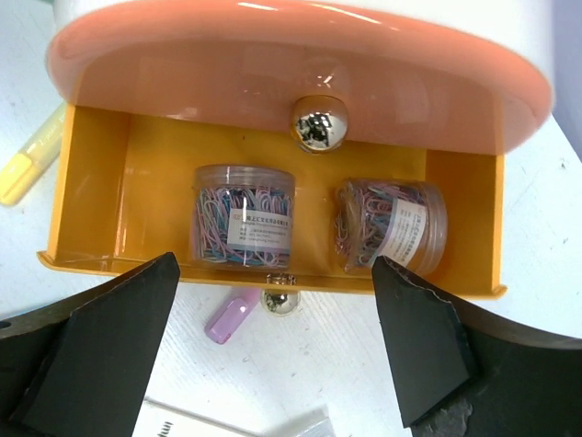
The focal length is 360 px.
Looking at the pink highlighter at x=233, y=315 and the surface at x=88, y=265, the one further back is the pink highlighter at x=233, y=315.
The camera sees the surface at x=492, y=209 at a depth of 18.7 cm.
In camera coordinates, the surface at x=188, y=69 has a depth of 11.9 cm.
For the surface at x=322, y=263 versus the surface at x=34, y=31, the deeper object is the surface at x=34, y=31.
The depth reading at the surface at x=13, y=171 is 29.5 cm.
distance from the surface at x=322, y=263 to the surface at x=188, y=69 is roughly 15.7 cm
